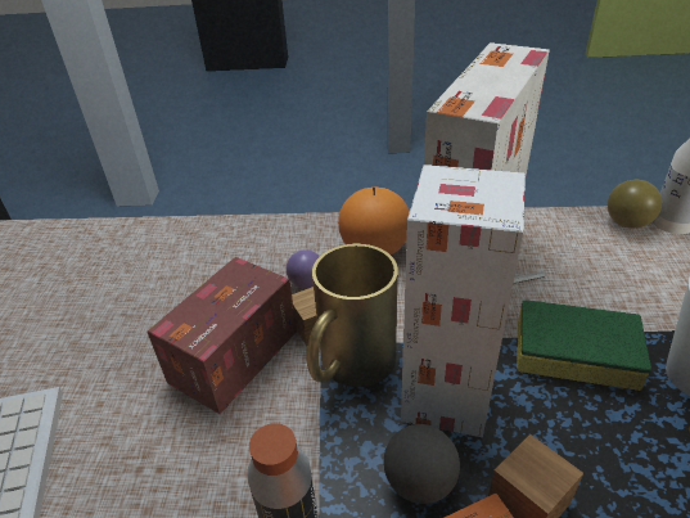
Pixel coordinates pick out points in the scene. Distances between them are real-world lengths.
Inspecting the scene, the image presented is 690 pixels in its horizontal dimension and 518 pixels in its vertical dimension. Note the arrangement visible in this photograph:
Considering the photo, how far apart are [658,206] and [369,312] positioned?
0.400 m

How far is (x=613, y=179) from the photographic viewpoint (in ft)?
7.555

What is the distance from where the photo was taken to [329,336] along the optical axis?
1.599 ft

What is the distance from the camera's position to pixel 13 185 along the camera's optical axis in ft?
8.183

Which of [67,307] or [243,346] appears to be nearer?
[243,346]

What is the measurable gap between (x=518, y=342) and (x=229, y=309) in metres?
0.273

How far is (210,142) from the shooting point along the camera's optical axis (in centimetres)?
272.5

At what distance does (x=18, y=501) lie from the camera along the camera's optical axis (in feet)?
1.401

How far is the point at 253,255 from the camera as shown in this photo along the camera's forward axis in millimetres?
679

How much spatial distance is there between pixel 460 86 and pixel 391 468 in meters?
0.323

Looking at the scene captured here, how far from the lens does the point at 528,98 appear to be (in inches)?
20.87

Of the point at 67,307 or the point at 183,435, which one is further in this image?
the point at 67,307

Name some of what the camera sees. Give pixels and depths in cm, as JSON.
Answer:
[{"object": "ball", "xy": [301, 267], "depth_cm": 60.0}, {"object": "bottle", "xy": [282, 487], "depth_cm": 35.9}, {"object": "mug", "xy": [353, 320], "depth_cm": 46.3}, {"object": "sponge", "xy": [582, 345], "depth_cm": 50.7}]

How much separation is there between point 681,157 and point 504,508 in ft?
1.469

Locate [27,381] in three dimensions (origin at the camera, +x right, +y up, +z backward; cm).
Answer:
(-31.1, -11.9, -54.2)

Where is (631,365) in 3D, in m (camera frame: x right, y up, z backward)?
(0.243, -0.091, -0.487)

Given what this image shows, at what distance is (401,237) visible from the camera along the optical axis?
2.061 ft
